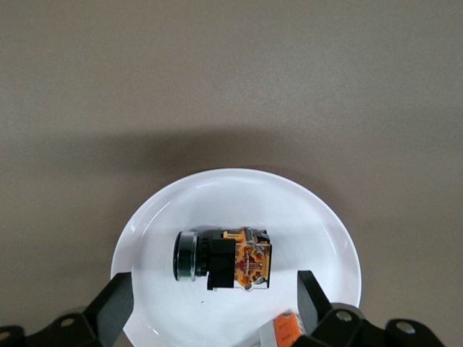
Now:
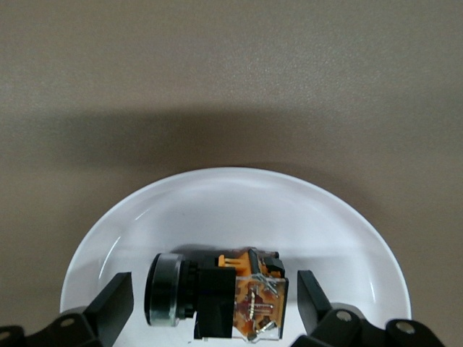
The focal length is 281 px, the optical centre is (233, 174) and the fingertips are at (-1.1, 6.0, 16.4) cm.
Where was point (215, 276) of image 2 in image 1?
[221, 244]
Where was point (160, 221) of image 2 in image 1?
[180, 209]
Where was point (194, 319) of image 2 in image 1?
[207, 277]
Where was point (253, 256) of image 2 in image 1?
[248, 232]
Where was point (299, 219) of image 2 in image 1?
[280, 204]
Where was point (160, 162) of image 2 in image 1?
[180, 166]
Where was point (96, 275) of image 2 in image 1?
[135, 249]
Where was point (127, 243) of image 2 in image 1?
[157, 226]
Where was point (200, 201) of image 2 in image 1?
[209, 193]
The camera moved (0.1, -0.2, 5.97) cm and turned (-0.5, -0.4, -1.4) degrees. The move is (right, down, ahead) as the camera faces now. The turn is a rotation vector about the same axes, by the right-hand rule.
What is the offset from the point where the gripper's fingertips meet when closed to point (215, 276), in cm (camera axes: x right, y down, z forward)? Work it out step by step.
Same point in image 1: (221, 244)
Lens distortion: small
Without the rotation = (221, 244) rotated by (0.5, 0.4, 1.4) degrees = (221, 241)
Disparity in y = 241 - 276 = -35 px
Pixels from centre = 241 - 174 = 67 px
Depth = (focal length * move down - pixels from centre * move ahead) / disparity = (281 * (-0.2) - 67 * 5.97) / (-35) = (-56.2 - 399.99) / (-35) = -456.19 / (-35) = 13.0 cm
Right of the camera = (x - centre x) * depth / focal length = (215 - 233) * 13.0 / 281 = -0.8 cm
Down from the camera = (y - centre y) * depth / focal length = (276 - 174) * 13.0 / 281 = 4.7 cm
From the fingertips = (right, down, depth) - fingertips = (-0.8, 4.7, 13.0) - (-1.1, 6.0, 16.4) = (0.3, -1.3, -3.4) cm
Between the fingers? maybe
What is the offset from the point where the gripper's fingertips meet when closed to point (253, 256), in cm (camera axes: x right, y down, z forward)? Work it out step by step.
Same point in image 1: (248, 232)
Lens distortion: small
Without the rotation = (248, 232) rotated by (0.5, 0.4, 1.4) degrees = (249, 230)
Disparity in y = 230 - 256 = -26 px
Pixels from centre = 230 - 174 = 56 px
Depth = (focal length * move down - pixels from centre * move ahead) / disparity = (281 * (-0.2) - 56 * 5.97) / (-26) = (-56.2 - 334.32) / (-26) = -390.52 / (-26) = 15.0 cm
Right of the camera = (x - centre x) * depth / focal length = (253 - 233) * 15.0 / 281 = 1.1 cm
Down from the camera = (y - centre y) * depth / focal length = (256 - 174) * 15.0 / 281 = 4.4 cm
From the fingertips = (right, down, depth) - fingertips = (1.1, 4.4, 15.0) - (-1.1, 6.0, 16.4) = (2.2, -1.6, -1.4) cm
Between the fingers? maybe
